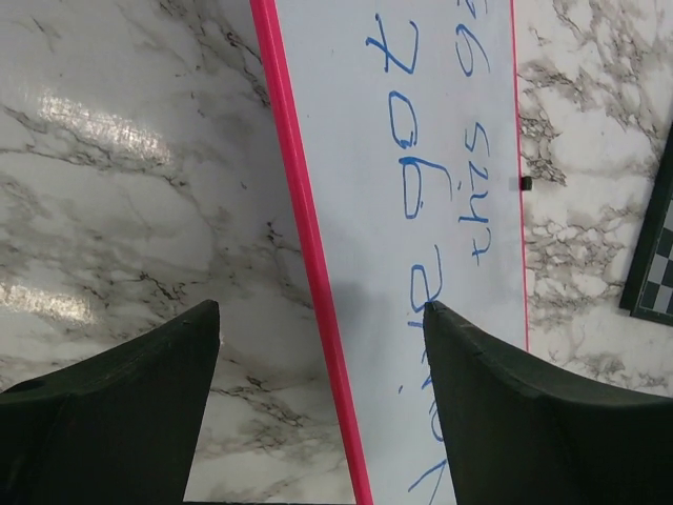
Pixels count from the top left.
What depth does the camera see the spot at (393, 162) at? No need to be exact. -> ~182 mm
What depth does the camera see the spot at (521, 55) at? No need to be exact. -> ~388 mm
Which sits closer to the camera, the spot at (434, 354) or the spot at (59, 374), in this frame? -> The spot at (59, 374)
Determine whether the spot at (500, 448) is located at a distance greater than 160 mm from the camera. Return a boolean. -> False
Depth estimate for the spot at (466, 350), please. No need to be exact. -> ~99 mm
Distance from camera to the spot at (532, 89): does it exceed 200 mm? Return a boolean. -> True
